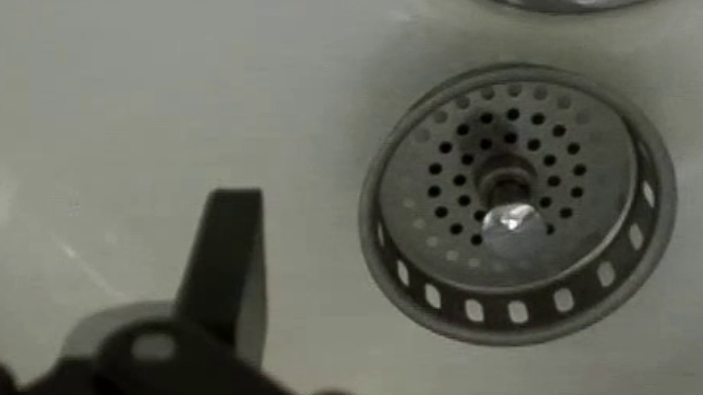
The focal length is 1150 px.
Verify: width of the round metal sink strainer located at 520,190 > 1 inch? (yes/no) Yes
